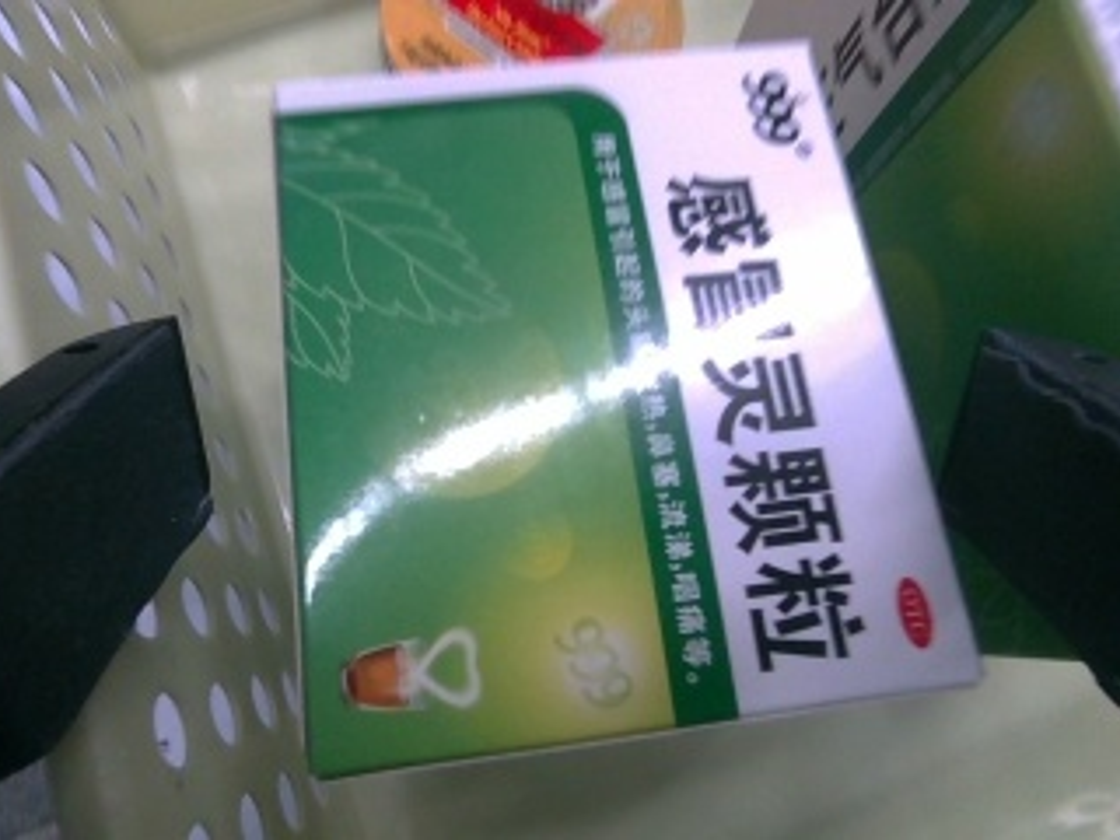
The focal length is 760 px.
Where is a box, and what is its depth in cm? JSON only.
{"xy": [621, 551], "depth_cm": 8.5}
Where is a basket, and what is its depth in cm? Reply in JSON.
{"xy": [92, 99], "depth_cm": 14.2}
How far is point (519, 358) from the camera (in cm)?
9.1
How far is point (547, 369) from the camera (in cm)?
9.1
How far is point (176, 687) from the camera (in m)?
0.08
